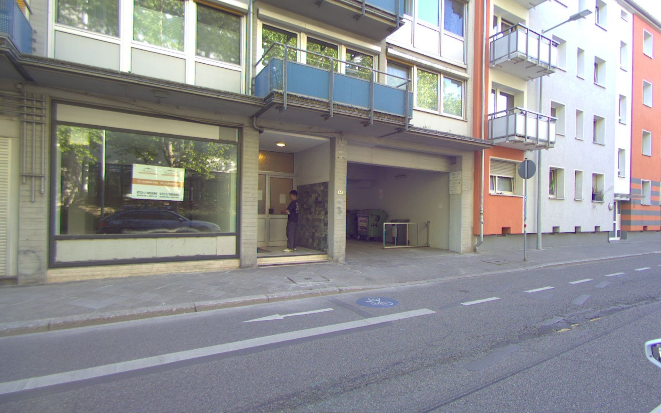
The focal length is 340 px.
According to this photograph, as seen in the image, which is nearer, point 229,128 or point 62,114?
point 62,114

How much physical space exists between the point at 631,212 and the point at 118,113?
24509 millimetres

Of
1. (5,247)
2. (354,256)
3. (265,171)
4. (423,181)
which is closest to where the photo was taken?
(5,247)

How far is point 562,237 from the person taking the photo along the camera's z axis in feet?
51.7

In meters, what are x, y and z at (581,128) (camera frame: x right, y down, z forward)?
(11.80, -3.66, 16.12)

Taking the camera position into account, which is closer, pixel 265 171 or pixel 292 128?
pixel 292 128

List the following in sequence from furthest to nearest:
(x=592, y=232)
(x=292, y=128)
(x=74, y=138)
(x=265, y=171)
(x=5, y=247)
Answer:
(x=592, y=232) → (x=265, y=171) → (x=292, y=128) → (x=74, y=138) → (x=5, y=247)

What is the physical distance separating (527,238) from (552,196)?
94.9 inches

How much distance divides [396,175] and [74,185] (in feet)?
39.2

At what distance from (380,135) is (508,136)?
4.89 meters

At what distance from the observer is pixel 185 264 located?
7.59 meters

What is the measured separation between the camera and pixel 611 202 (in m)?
18.8

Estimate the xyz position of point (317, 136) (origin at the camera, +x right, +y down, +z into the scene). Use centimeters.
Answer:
(-44, -193, 946)

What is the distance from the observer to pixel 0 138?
6053 millimetres

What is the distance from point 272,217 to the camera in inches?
439

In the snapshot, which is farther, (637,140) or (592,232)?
(637,140)

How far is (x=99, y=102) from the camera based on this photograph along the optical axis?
6793mm

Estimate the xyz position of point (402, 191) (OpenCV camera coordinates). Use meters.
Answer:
(3.06, -0.73, 14.85)

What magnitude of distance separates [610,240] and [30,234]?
2271cm

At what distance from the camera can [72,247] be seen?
6.59m

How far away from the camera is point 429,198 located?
13548 mm

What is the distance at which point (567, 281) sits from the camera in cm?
769

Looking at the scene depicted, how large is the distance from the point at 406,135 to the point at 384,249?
12.5 ft
